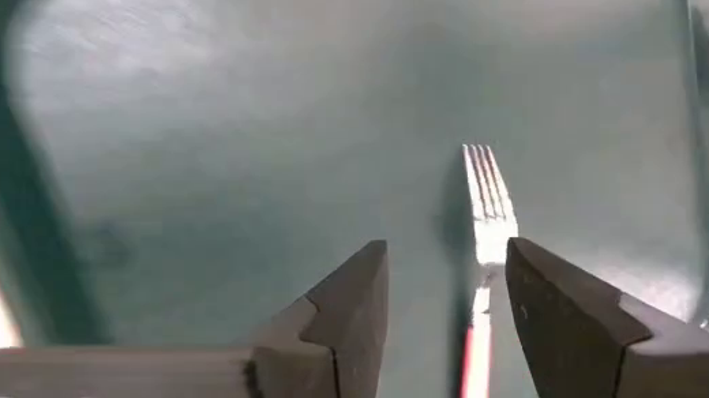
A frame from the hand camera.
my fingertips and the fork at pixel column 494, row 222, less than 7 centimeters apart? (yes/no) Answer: No.
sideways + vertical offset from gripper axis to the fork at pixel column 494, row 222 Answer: Right by 3.9 centimeters / down by 5.2 centimeters.
